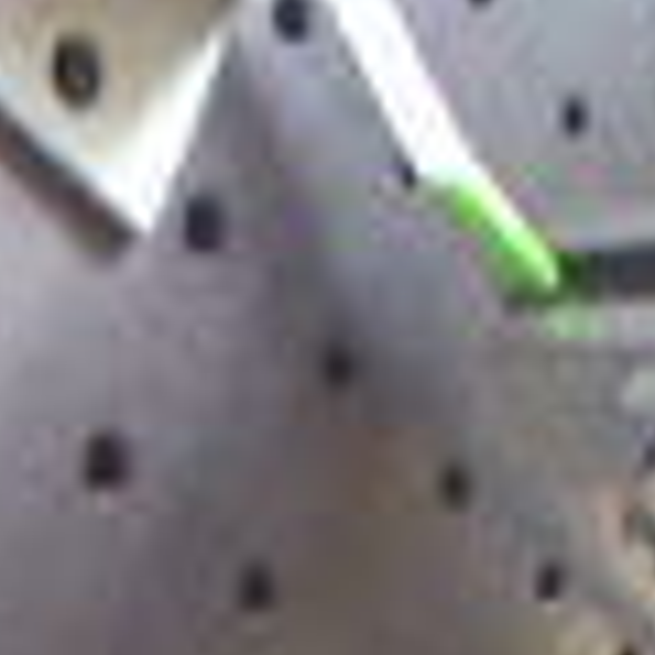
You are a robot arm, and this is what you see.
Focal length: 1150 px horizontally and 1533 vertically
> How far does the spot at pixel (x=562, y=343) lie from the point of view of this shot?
approx. 12.7 centimeters
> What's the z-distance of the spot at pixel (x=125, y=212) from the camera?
approx. 12.7 centimeters
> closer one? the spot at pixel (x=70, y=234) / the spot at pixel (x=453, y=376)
the spot at pixel (x=70, y=234)
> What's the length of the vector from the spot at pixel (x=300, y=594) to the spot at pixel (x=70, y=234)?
approx. 4.7 centimeters
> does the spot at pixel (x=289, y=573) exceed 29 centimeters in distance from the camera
nope
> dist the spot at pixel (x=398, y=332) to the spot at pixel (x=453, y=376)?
approx. 1.1 centimeters
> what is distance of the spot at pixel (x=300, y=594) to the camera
approx. 14.7 centimeters
